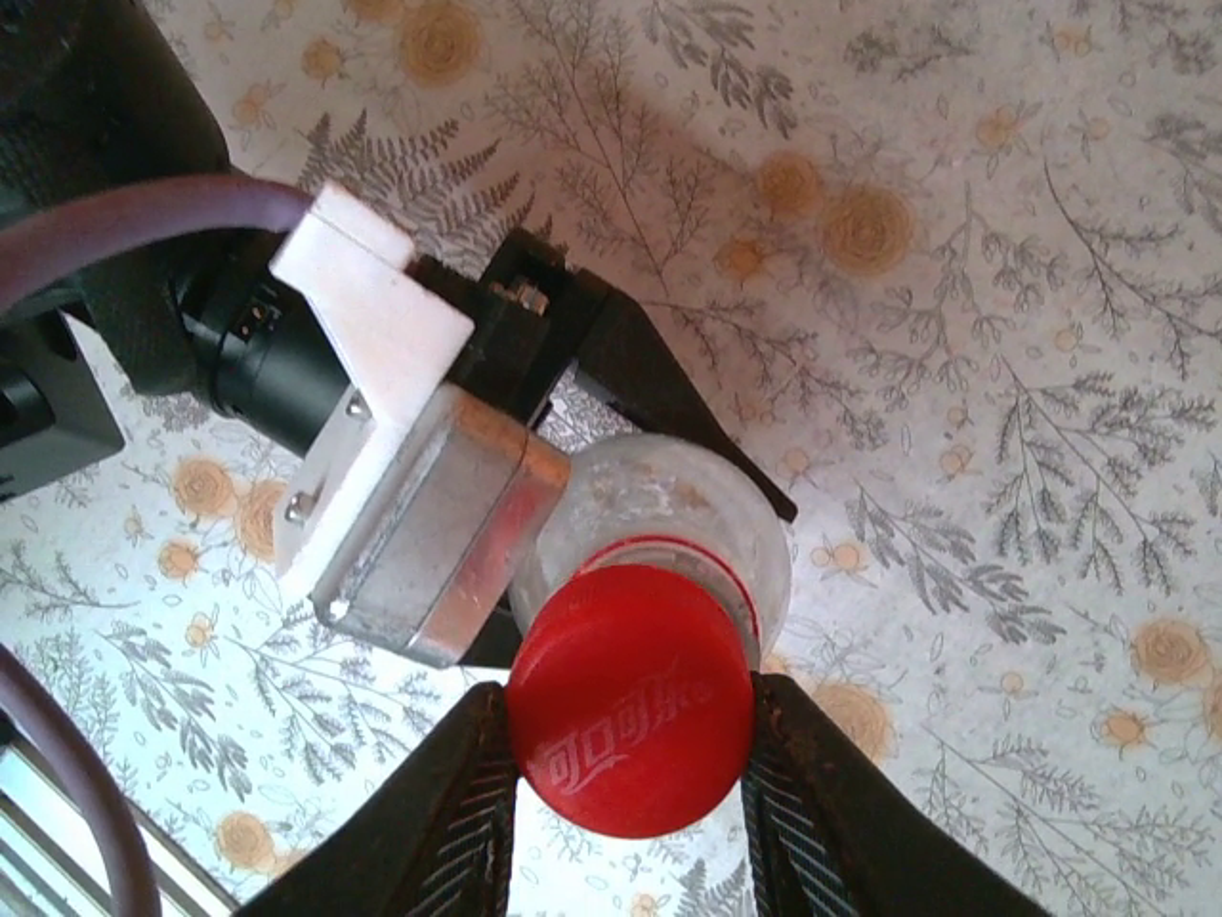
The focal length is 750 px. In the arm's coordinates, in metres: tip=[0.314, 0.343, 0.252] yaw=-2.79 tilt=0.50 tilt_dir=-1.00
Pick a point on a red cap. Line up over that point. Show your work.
Red cap: at (631, 698)
Spot straight below the gripper: (629, 714)
Offset right in the picture ≈ 0.001 m
Offset up in the picture ≈ 0.005 m
Picture right, in the arm's axes = (cos(yaw), sin(yaw)) = (cos(-2.79), sin(-2.79)) = (-0.939, -0.344)
Picture up, in the arm's axes = (-sin(yaw), cos(yaw)) = (0.344, -0.939)
Move = offset right · picture right + offset up · picture up = 0.001 · (-0.939, -0.344) + 0.005 · (0.344, -0.939) = (0.001, -0.005) m
New position = tip + move = (0.314, 0.343) + (0.001, -0.005) = (0.315, 0.338) m
Length of the move = √(0.001² + (-0.005)²) = 0.005 m
Already lined up (within 0.02 m)? 0.005 < 0.02, so yes
